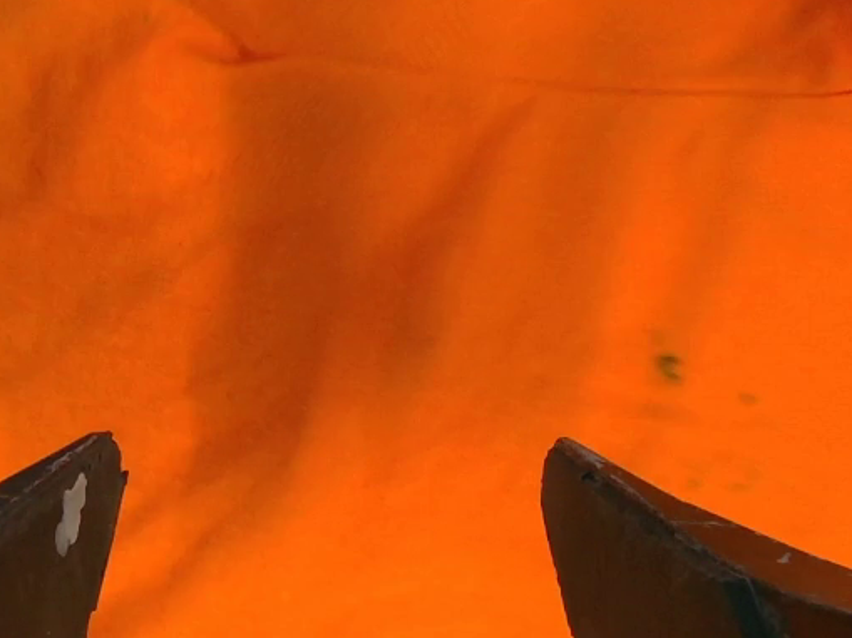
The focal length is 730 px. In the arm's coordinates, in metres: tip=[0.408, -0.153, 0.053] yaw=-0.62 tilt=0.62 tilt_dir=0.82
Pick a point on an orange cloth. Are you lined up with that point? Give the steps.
Orange cloth: at (345, 225)
Spot straight below the gripper: (311, 404)
Offset right in the image ≈ 0.008 m
Offset up in the image ≈ 0.045 m
Image right, in the arm's axes = (cos(yaw), sin(yaw)) = (cos(-0.62), sin(-0.62)) = (0.814, -0.581)
Image up, in the arm's axes = (-sin(yaw), cos(yaw)) = (0.581, 0.814)
Move = offset right × image right + offset up × image up = 0.008 × (0.814, -0.581) + 0.045 × (0.581, 0.814) = (0.033, 0.032) m
Target = tip + move = (0.408, -0.153) + (0.033, 0.032) = (0.441, -0.121) m
Distance to move = √(0.033² + 0.032²) = 0.046 m
Lined up (within 0.02 m)? 0.046 ≥ 0.02, so no
